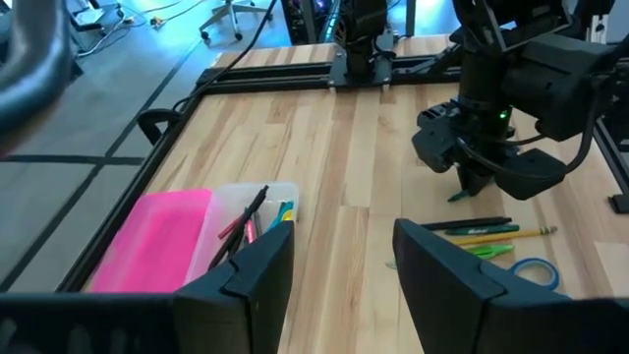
How far above or below the gripper's pointing line does the yellow pencil sit in the in-hand camera in centimetres? Format: JSON Count down as positive.

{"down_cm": 14.6}

Report the distance the yellow pencil lies ahead of the fingertips along the gripper's heading. Report lengths in centimetres. Format: JSON

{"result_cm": 25.2}

lateral delta fingertips to the yellow pencil
Report lengths in centimetres. Format: JSON Count left as positive.

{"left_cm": -22.3}

